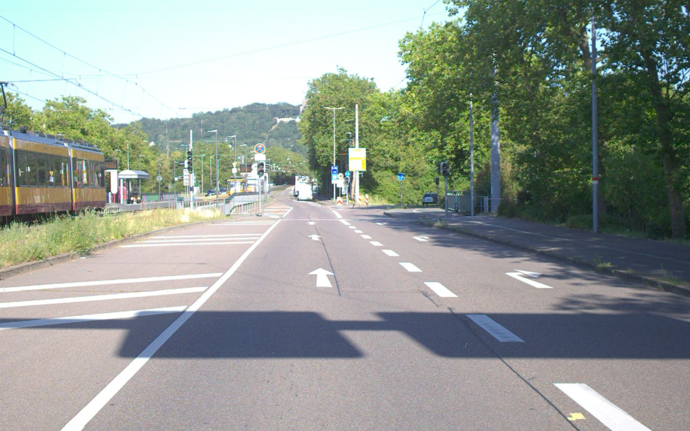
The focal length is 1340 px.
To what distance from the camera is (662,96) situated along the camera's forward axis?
37844mm

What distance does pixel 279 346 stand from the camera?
42.4 ft

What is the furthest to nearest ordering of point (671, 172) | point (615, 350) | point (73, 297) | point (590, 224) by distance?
point (590, 224) > point (671, 172) > point (73, 297) > point (615, 350)

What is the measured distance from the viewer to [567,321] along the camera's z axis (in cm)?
1619

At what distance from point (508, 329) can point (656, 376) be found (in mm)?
4031

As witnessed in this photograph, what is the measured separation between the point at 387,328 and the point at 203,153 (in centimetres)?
5599

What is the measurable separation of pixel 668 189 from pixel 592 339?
27.4m

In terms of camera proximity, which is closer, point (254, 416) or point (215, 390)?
point (254, 416)

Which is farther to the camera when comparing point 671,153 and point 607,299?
point 671,153

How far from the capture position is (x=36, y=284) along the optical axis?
20.3m

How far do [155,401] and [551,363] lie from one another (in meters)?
4.05

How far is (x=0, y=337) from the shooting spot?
13.3 m

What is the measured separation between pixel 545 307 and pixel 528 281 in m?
5.43

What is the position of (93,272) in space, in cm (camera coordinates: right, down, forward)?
(-448, 101, 2379)

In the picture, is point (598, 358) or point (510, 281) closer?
point (598, 358)

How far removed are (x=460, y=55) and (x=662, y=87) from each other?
39.9 feet

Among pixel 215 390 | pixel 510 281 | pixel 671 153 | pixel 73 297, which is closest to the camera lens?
pixel 215 390

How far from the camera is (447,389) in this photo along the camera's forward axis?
33.5ft

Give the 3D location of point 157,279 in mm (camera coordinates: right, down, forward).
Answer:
(-3094, 1056, 22014)

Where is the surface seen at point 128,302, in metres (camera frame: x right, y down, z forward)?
(-2.88, 1.15, 17.80)

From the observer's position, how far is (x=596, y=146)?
45732 mm

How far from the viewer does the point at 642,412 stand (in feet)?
30.7

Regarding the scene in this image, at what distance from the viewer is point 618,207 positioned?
46506 mm
